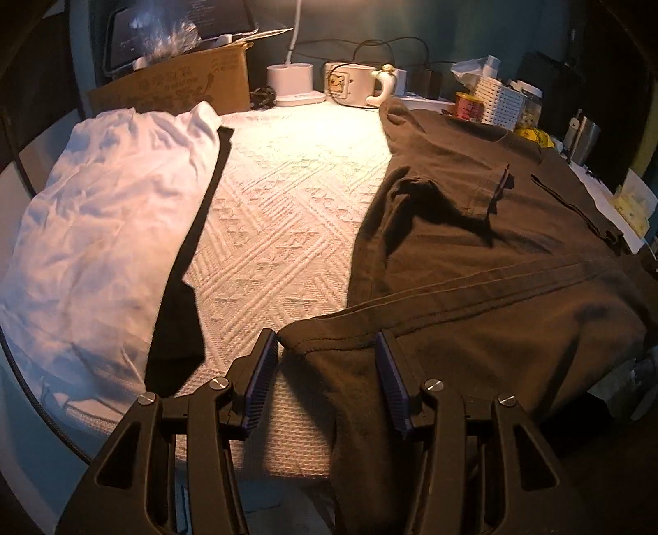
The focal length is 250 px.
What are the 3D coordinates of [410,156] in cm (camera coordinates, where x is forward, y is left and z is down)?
(24.1, -8.6, -12.6)

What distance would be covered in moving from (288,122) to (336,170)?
0.15 metres

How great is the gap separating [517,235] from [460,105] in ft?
1.24

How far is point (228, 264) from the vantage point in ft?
0.50

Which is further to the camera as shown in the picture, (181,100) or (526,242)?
(181,100)

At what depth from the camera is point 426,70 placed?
1.200ft

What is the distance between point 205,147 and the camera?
0.21 metres

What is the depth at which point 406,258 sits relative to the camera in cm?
15.8

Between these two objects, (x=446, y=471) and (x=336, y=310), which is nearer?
(x=446, y=471)

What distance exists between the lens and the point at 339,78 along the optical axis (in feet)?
1.15

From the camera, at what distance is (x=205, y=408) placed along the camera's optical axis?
2.39 inches

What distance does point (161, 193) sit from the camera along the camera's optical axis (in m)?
0.17

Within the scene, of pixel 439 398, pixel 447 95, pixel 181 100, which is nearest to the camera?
pixel 439 398

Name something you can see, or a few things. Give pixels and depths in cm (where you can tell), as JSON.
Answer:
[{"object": "white textured tablecloth", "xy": [288, 198], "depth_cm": 19.9}, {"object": "brown T-shirt", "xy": [473, 247], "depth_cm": 17.0}, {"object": "cardboard box", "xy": [177, 82], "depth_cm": 24.4}, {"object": "white garment", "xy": [103, 214]}]

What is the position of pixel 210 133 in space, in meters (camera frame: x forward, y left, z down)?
(0.225, 0.133, -0.154)

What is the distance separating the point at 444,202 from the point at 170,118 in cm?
33.2

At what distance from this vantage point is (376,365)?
0.363 ft

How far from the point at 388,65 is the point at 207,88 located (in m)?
0.32
